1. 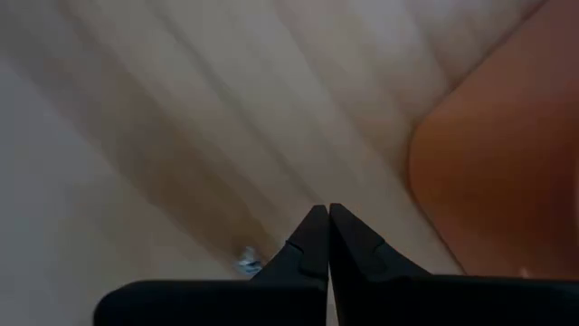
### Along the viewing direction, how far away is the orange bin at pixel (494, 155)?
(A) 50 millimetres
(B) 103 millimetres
B

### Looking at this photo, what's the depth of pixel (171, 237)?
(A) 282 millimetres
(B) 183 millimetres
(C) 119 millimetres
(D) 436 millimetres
C

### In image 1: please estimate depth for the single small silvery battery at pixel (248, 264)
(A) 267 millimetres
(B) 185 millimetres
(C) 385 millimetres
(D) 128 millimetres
D

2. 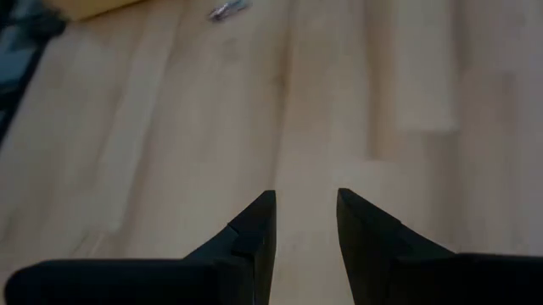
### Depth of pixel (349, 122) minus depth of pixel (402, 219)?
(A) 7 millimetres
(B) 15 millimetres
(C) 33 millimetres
C

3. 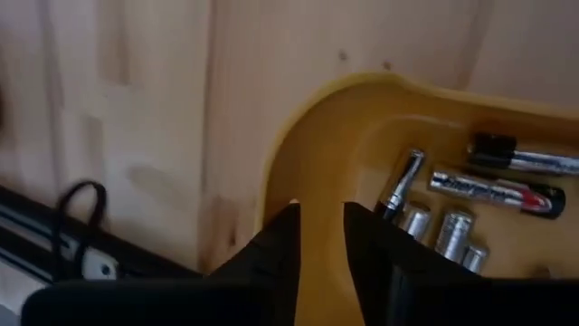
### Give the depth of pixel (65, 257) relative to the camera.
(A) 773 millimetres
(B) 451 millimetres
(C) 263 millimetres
C

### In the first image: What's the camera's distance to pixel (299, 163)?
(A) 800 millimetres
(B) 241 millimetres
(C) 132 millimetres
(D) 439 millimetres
C

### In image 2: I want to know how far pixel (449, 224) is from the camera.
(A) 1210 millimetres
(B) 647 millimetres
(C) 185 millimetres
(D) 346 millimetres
C

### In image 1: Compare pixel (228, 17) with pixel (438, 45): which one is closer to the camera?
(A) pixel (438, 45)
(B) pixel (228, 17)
B

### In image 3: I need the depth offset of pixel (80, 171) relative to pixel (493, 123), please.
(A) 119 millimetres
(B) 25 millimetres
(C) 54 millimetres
A

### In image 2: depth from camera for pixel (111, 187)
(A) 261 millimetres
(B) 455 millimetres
A

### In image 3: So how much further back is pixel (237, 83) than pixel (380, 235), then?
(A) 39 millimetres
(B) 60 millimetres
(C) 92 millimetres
C

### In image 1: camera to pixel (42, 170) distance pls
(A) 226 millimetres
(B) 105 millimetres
B

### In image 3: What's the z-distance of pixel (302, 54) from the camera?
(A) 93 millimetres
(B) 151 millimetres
B

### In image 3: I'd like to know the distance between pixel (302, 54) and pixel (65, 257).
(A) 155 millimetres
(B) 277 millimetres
B

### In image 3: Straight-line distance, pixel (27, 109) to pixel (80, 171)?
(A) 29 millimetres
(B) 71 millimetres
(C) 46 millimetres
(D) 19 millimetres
B

